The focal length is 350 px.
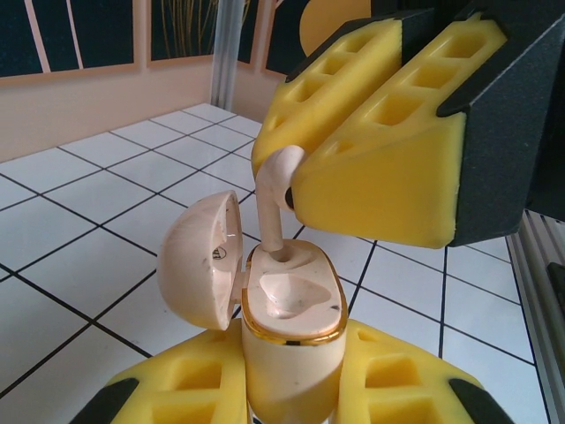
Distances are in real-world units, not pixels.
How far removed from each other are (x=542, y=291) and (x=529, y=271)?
4.5 centimetres

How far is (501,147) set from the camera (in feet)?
0.26

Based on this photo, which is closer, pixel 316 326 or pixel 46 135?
pixel 316 326

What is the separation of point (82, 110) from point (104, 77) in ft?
0.22

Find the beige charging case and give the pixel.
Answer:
(291, 296)

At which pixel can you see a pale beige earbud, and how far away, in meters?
(275, 199), 0.089 meters

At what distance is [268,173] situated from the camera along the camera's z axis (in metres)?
0.09

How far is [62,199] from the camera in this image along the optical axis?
17.23 inches

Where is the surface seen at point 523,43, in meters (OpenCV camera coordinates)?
(0.050, -0.035, 0.071)

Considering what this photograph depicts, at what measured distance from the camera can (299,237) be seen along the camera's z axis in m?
0.47

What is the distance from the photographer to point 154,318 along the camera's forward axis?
32.2 centimetres

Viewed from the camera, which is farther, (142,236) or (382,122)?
(142,236)

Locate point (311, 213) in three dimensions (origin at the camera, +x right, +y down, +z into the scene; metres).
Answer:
(0.007, 0.000, 0.084)

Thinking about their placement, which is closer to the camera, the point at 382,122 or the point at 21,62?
the point at 382,122

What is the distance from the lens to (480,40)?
3.20 inches

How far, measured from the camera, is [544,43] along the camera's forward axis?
71mm

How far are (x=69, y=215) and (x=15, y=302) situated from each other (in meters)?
0.14

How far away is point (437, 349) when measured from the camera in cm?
36.0

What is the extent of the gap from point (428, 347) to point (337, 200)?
1.122ft
